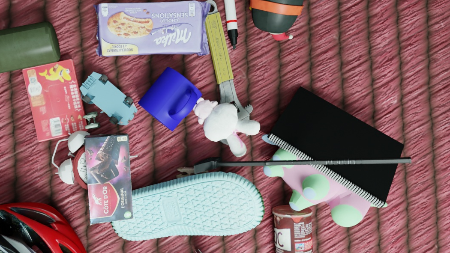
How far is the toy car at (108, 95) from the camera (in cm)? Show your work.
Endpoints: (85, 80), (131, 120)
Real size ~ 11.0 cm
Size in pixels = sqrt((131 - 85)**2 + (120 - 80)**2) = 61 px
Focal length ~ 390 px
Distance = focal length * real size / size in pixels = 390 * 11.0 / 61 = 70.3 cm
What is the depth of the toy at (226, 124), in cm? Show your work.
Endpoints: (198, 99), (254, 135)
Real size ~ 12.1 cm
Size in pixels = sqrt((254 - 198)**2 + (135 - 99)**2) = 67 px
Distance = focal length * real size / size in pixels = 390 * 12.1 / 67 = 70.4 cm
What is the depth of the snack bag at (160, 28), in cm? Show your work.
Endpoints: (97, 29), (205, 28)
Real size ~ 19.3 cm
Size in pixels = sqrt((205 - 97)**2 + (29 - 28)**2) = 108 px
Distance = focal length * real size / size in pixels = 390 * 19.3 / 108 = 69.7 cm
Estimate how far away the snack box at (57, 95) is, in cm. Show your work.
Endpoints: (47, 64), (63, 136)
Real size ~ 13.3 cm
Size in pixels = sqrt((63 - 47)**2 + (136 - 64)**2) = 74 px
Distance = focal length * real size / size in pixels = 390 * 13.3 / 74 = 70.1 cm
